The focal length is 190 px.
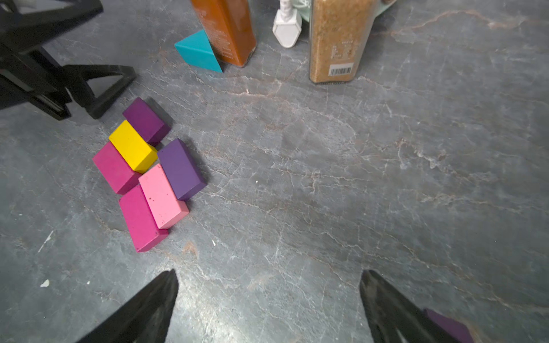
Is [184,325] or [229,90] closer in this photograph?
[184,325]

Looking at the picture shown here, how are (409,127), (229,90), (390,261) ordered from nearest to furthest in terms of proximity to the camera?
(390,261) < (409,127) < (229,90)

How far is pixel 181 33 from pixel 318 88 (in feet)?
0.716

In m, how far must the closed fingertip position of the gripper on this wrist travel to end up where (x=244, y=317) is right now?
0.106

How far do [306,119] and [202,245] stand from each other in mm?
165

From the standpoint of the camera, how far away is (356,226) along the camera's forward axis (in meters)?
0.176

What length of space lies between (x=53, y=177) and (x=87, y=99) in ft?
0.348

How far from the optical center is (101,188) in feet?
0.766

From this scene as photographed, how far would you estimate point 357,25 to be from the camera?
15.4 cm

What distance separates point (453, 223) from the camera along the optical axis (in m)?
0.164

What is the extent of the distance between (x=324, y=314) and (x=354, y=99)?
0.646ft

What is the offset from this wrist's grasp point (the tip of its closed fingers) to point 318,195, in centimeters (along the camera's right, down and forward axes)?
(4.8, -2.8, 9.3)

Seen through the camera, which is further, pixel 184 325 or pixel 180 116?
pixel 180 116

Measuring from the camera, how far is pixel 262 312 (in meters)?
0.169

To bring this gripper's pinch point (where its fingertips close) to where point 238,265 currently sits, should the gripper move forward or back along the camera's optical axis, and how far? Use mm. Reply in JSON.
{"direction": "forward", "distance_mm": 88}

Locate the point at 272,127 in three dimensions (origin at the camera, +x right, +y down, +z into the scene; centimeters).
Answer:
(0.5, -4.5, 21.6)

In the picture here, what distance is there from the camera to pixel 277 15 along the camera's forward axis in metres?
0.209

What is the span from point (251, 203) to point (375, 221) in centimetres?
11.7

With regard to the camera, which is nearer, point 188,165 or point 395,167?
point 395,167

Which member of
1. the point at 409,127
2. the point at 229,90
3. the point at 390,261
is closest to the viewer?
the point at 390,261

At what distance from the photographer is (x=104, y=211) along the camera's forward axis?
22.4 cm

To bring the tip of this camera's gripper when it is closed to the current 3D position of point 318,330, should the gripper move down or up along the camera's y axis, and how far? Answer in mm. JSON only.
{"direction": "down", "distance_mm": 73}

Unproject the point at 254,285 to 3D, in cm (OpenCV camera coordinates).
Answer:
(-1.3, 9.8, 17.6)

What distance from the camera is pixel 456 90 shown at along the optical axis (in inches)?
7.59

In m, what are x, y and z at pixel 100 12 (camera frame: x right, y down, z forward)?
(-0.158, -0.139, 0.180)

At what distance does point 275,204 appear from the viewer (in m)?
0.193

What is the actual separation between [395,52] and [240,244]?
0.258 metres
